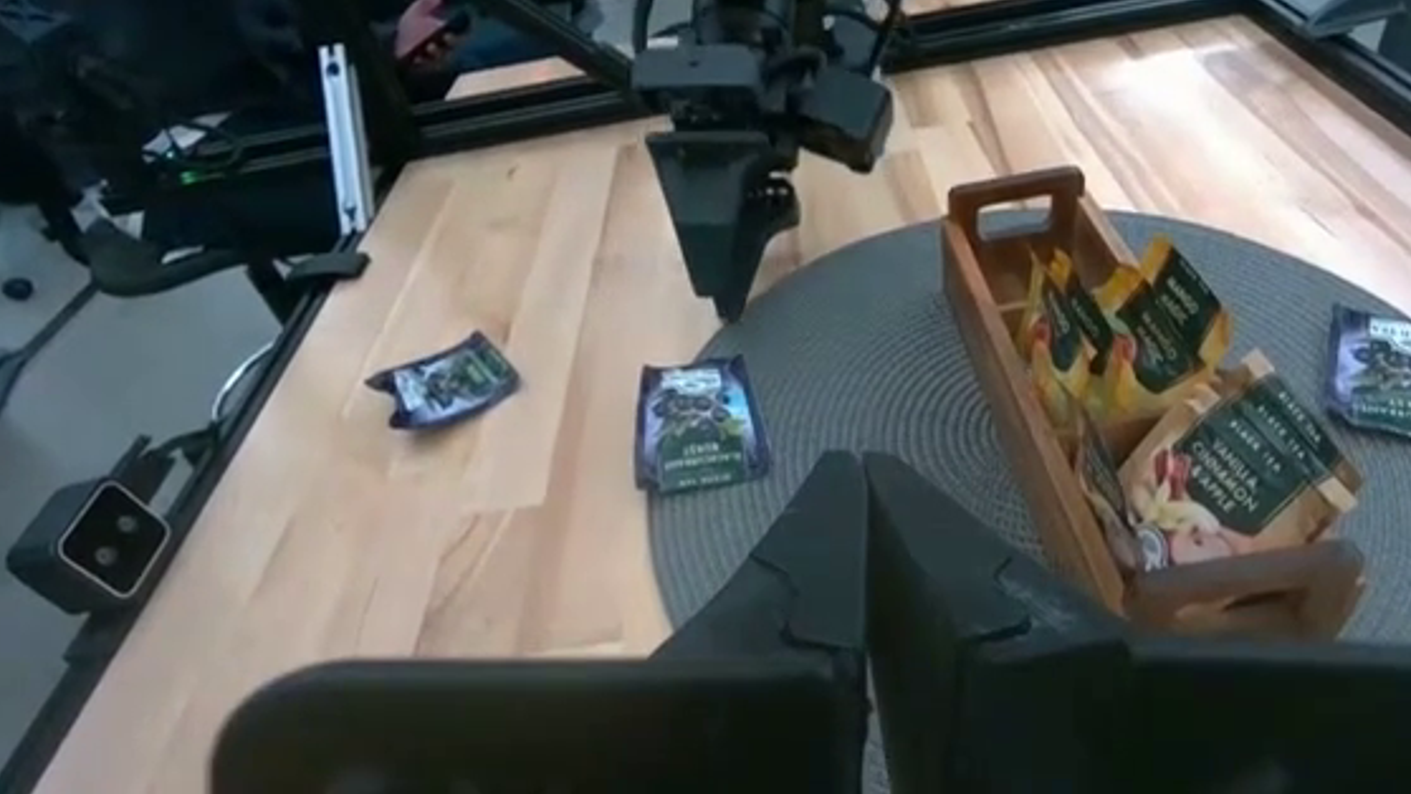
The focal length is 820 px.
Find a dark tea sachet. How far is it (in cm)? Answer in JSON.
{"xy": [701, 433], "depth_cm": 39.8}
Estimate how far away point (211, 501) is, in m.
0.437
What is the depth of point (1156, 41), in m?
0.660
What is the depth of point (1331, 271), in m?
0.425
